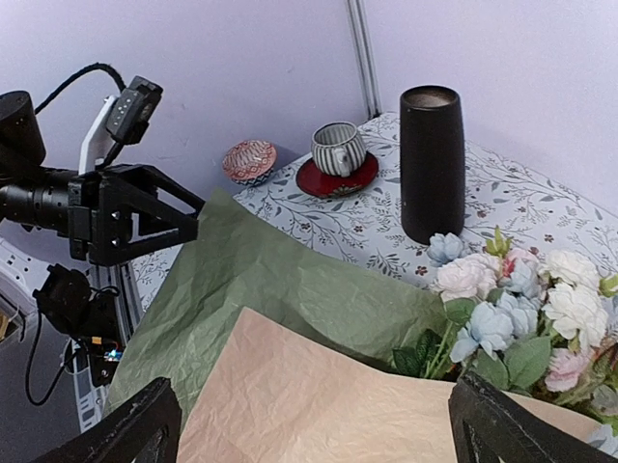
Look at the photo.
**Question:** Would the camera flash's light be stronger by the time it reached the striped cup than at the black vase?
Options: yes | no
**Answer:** no

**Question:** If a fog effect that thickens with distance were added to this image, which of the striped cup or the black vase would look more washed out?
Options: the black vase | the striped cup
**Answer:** the striped cup

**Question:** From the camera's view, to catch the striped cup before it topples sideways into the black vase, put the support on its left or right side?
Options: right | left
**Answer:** right

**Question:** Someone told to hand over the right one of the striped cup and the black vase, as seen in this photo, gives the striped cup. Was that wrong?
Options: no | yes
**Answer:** yes

